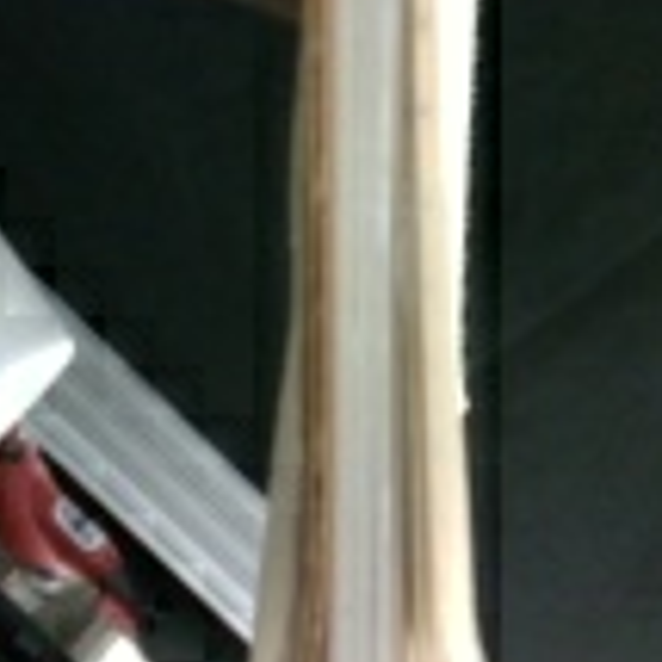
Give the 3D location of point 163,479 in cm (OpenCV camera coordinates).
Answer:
(-7.9, 7.0, 44.4)

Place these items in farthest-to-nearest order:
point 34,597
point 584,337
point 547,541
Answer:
point 34,597
point 547,541
point 584,337

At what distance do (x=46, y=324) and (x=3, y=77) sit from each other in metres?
0.455

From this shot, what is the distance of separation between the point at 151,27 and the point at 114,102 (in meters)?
0.056

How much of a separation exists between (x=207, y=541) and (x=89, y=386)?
9.1 cm

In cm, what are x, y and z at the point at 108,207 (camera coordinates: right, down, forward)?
(-14.7, -8.1, 63.0)

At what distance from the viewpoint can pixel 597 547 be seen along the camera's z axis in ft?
2.044

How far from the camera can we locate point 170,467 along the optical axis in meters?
0.448

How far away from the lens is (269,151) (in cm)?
56.4

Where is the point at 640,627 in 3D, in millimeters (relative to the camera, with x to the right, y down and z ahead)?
(216, 208, 647)

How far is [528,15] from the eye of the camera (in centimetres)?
46.4

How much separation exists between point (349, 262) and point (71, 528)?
1596 mm

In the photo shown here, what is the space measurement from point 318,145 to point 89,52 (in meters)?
0.543

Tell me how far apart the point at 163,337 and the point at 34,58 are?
0.647 ft

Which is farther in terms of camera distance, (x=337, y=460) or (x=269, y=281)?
(x=269, y=281)

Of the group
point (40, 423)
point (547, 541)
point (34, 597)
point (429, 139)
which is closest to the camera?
point (429, 139)

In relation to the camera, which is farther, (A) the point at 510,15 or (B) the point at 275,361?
(B) the point at 275,361

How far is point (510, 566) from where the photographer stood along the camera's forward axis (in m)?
0.659

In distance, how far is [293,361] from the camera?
84mm

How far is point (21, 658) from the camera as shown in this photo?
1043mm

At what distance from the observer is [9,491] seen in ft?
5.052

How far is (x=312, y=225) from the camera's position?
79mm
